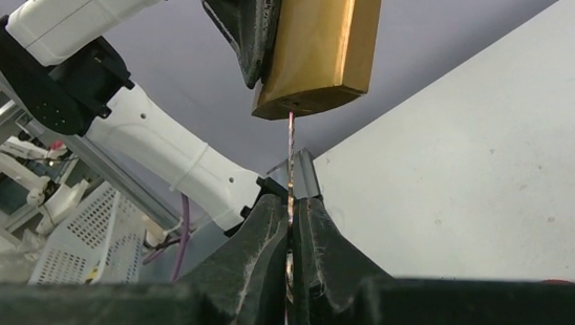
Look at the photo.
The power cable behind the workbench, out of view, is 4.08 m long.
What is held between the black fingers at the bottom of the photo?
They are holding a thin, jagged metal piece seen edge-on, which looks like a key.
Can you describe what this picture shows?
A gripper's dark fingers hold a thin metal piece up to the underside of a gold-coloured metal block held by a white and black robot arm, with a pale surface and a basket behind.
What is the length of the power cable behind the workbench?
The power cable is 4.08 m long.
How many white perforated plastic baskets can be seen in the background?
Just one
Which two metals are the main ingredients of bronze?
Bronze is made mainly of copper and tin.
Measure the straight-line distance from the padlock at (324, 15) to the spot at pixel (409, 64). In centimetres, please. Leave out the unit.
70.6
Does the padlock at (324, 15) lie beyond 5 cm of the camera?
yes
